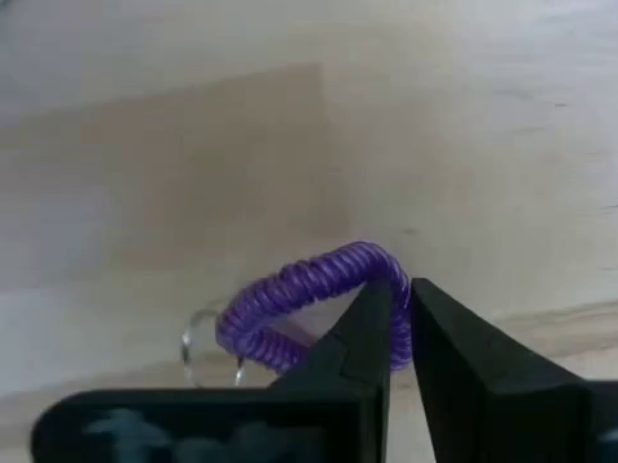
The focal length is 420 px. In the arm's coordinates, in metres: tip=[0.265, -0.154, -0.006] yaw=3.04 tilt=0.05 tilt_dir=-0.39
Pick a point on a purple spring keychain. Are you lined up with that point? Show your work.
Purple spring keychain: at (305, 302)
Where the gripper would land: (407, 296)
Error right in the picture ≈ -0.026 m
Error up in the picture ≈ 0.001 m
Picture right, in the arm's axes = (cos(yaw), sin(yaw)) = (cos(3.04), sin(3.04)) = (-0.995, 0.101)
Picture up, in the arm's axes = (-sin(yaw), cos(yaw)) = (-0.101, -0.995)
Move = error right × picture right + error up × picture up = -0.026 × (-0.995, 0.101) + 0.001 × (-0.101, -0.995) = (0.026, -0.004) m
Goal = tip + move = (0.265, -0.154) + (0.026, -0.004) = (0.291, -0.158) m
Length of the move = √(0.026² + (-0.004)²) = 0.026 m
Lined up (within 0.02 m)? 0.026 ≥ 0.02, so no
